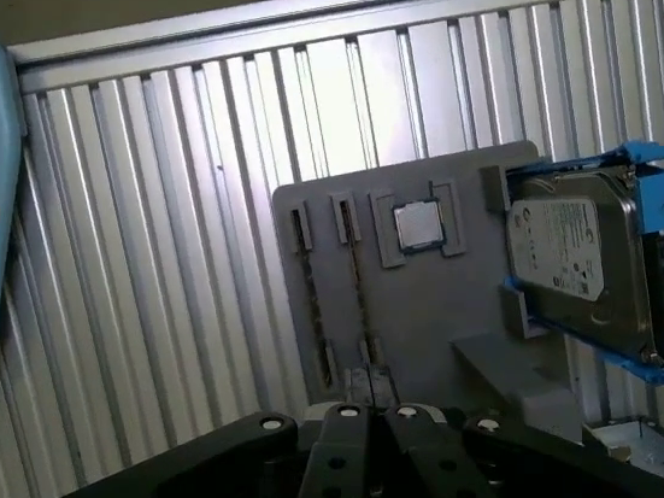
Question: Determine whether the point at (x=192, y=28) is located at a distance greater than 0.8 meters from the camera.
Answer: nope

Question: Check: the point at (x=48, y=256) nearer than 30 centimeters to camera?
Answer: nope

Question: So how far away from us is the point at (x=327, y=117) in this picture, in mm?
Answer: 364 millimeters

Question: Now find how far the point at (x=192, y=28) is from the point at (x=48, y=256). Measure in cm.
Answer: 20.7 centimeters

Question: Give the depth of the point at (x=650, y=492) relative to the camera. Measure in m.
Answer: 0.079 meters

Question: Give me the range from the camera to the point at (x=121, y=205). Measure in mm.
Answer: 371 millimeters

